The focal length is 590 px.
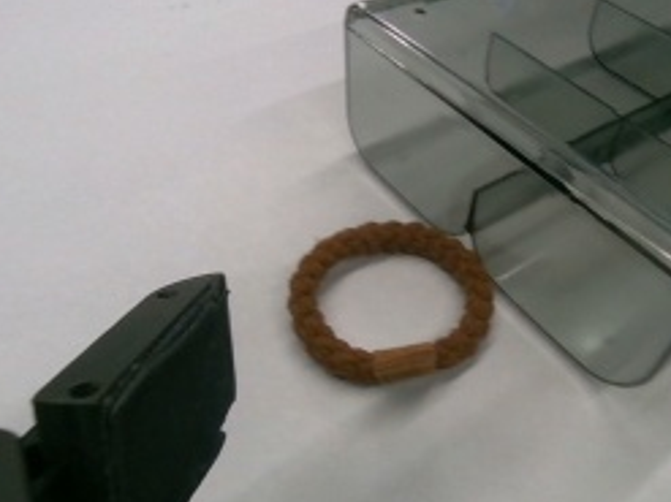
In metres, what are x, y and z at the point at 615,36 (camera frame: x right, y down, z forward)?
(0.120, -0.092, 0.242)

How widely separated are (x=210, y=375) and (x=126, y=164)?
12.8cm

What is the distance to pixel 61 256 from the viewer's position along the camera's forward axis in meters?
0.171

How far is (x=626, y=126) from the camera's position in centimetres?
17.5

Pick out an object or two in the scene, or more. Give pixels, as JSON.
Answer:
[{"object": "brown braided hair tie", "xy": [392, 302]}]

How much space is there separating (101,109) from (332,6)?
0.115 metres

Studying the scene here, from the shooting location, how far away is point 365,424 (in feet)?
0.440

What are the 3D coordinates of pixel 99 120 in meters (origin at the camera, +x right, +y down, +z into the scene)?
(-0.080, -0.045, 0.214)

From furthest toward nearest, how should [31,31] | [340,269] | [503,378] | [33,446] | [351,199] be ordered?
1. [31,31]
2. [351,199]
3. [340,269]
4. [503,378]
5. [33,446]

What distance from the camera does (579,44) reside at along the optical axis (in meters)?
0.239

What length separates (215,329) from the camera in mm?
91

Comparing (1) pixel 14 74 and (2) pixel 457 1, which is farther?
(1) pixel 14 74

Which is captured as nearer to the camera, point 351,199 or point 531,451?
point 531,451

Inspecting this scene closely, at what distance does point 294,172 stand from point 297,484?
4.00 inches

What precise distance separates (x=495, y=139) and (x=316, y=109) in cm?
9.7

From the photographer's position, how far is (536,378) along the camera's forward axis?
14.0cm

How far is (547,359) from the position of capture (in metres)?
0.144

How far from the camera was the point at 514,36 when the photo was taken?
21.5 cm
